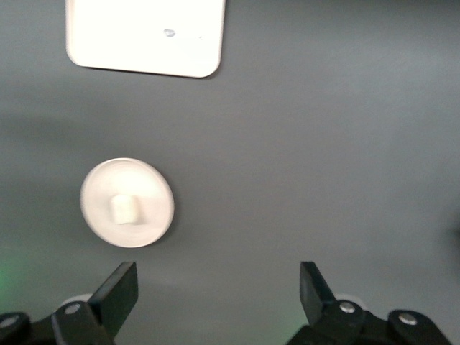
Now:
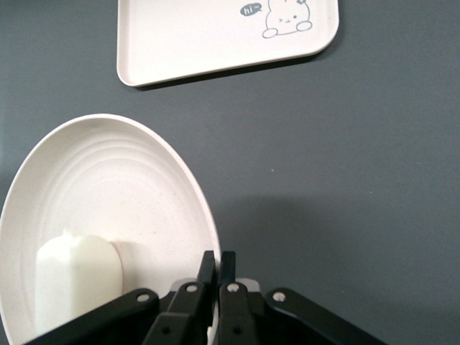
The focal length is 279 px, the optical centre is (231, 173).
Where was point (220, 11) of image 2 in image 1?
[148, 28]
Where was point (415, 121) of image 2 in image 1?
[246, 128]
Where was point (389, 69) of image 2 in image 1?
[240, 97]
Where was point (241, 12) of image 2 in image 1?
[163, 33]
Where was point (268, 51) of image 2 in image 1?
[177, 67]
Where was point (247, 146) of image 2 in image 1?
[158, 124]
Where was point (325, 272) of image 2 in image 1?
[193, 197]
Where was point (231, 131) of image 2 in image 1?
[149, 113]
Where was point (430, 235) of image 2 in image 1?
[242, 184]
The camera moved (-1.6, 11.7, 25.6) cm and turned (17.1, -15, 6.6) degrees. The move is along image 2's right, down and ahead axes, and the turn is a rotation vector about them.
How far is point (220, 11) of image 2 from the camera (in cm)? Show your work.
Same point in image 1: (148, 28)
Lens distortion: small
Corrected for the turn = (148, 28) rotated by (-17.1, 15, -6.6) degrees = (218, 131)
Disparity in y = 131 − 11 = 120 px
Pixels from centre = 131 − 173 = -42 px
Depth = (focal length × move down − pixels from centre × move ahead) / disparity = (279 × 11.7 − (-42) × 25.6) / 120 = (3264.3 − (-1075.2)) / 120 = 4339.5 / 120 = 36.2 cm
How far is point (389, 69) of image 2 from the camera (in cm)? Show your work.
Same point in image 1: (240, 97)
Lens distortion: small
Corrected for the turn = (240, 97) rotated by (-17.1, 15, -6.6) degrees = (310, 176)
Disparity in y = 176 − 69 = 107 px
Pixels from centre = 176 − 173 = 3 px
Depth = (focal length × move down − pixels from centre × move ahead) / disparity = (279 × 11.7 − 3 × 25.6) / 107 = (3264.3 − 76.8) / 107 = 3187.5 / 107 = 29.8 cm
